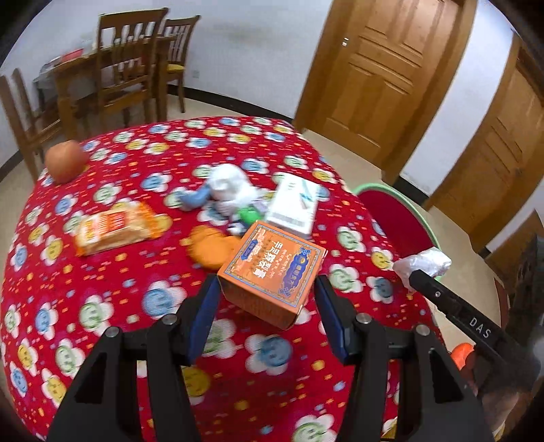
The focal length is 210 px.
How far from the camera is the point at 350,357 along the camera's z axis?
0.204ft

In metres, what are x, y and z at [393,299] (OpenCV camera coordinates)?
(0.145, 0.088, 0.204)

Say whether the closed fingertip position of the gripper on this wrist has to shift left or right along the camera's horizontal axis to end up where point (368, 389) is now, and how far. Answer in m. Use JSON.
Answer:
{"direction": "right", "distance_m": 0.028}

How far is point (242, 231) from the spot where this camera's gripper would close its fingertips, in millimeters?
77

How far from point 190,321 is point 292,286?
5.4cm

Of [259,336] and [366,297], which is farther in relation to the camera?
[366,297]

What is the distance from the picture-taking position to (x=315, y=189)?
10.36 inches

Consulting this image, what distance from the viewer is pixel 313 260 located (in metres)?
0.115

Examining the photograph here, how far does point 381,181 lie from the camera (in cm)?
154.5

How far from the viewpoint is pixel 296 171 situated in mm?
317

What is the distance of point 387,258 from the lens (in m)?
0.244

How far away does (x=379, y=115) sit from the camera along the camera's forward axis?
139.5cm

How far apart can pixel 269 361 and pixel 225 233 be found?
5.26 inches

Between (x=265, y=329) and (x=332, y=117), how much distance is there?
1870 mm

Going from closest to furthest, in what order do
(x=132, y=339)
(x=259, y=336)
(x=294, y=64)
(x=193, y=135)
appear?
(x=132, y=339) → (x=259, y=336) → (x=193, y=135) → (x=294, y=64)

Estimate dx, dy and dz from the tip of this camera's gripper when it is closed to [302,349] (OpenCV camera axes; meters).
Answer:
(0.028, 0.073, 0.025)

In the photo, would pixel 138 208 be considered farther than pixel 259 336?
Yes

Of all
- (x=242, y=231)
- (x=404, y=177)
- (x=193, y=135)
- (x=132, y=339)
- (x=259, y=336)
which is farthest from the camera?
(x=404, y=177)

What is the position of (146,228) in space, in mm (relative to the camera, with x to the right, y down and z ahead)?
(-124, 4, 184)

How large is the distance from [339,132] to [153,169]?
69.97 inches

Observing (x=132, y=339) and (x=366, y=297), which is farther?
(x=366, y=297)

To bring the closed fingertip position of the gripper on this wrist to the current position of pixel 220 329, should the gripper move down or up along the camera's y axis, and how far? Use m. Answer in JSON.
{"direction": "down", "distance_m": 0.050}

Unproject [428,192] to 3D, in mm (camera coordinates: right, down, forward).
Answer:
(1344, -271, 1387)

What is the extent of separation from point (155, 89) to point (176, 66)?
32.9cm

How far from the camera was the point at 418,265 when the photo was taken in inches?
6.63

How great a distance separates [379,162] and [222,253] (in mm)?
1900

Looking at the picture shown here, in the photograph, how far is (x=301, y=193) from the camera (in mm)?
252
